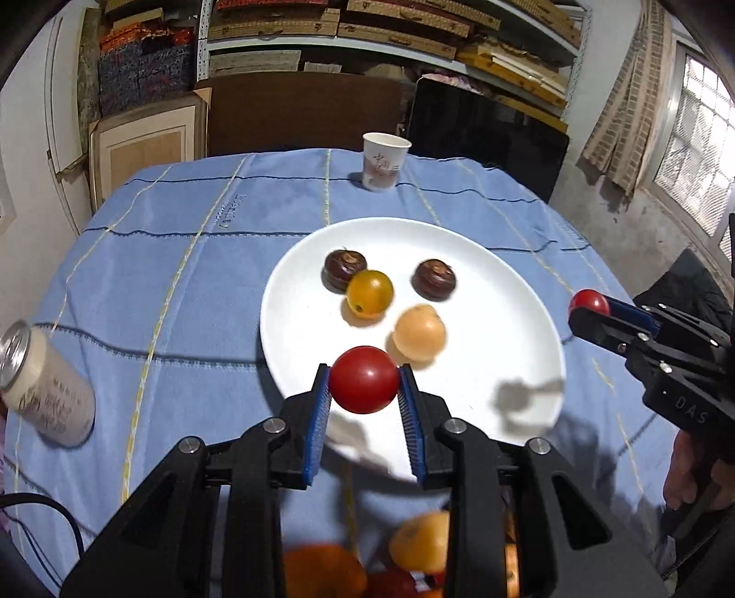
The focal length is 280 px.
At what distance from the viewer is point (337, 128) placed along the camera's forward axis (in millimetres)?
1046

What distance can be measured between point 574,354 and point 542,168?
1524 mm

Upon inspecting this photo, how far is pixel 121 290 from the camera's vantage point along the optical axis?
0.210 meters

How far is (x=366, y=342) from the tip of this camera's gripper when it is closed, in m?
0.088

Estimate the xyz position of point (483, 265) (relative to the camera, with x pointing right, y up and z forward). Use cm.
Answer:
(13.0, 4.1, 28.6)

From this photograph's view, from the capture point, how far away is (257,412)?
6.85 inches

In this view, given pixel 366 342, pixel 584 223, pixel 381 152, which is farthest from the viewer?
pixel 584 223

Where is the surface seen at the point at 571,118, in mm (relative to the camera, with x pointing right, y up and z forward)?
(1241, 1102, 1064)

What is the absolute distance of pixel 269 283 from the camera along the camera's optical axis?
201 mm

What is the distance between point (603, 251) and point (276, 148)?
1738 mm

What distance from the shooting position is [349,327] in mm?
224

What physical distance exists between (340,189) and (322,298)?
0.239m

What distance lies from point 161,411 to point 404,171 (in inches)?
20.00

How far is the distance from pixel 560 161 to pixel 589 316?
173.8 cm

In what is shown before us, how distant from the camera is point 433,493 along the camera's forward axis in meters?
0.153

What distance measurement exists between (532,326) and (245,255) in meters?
0.298

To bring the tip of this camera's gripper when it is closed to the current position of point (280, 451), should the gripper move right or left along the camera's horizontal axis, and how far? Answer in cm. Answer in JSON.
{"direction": "left", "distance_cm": 2.3}

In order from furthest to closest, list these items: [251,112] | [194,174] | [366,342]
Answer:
1. [251,112]
2. [194,174]
3. [366,342]

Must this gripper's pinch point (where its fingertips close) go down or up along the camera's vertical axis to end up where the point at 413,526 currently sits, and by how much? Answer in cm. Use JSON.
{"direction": "down", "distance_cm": 8.8}

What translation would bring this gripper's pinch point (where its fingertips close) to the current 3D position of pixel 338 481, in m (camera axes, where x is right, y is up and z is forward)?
(-0.015, -0.077, 0.022)

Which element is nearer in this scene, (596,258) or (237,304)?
(237,304)

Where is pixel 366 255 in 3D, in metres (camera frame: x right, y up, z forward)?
(0.003, 0.047, 0.276)

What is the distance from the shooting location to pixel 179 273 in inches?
9.53

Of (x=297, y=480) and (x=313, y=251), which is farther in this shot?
(x=313, y=251)

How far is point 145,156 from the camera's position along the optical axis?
0.808m

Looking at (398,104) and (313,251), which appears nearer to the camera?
(313,251)

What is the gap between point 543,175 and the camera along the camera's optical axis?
1.284 meters
